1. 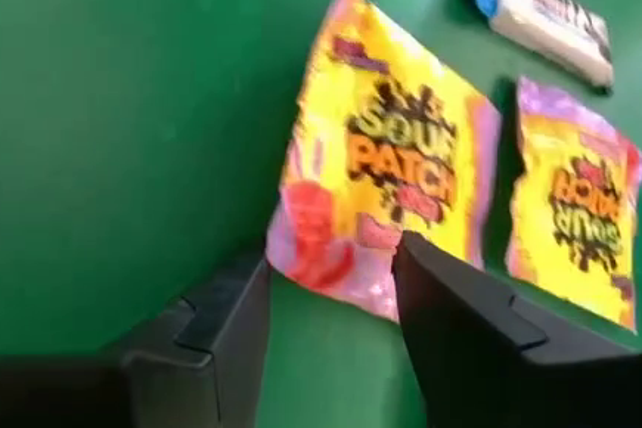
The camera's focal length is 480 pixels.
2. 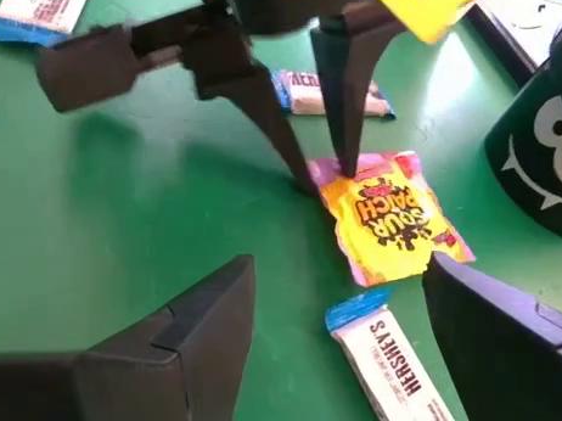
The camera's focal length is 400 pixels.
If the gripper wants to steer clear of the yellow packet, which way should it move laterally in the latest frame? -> left
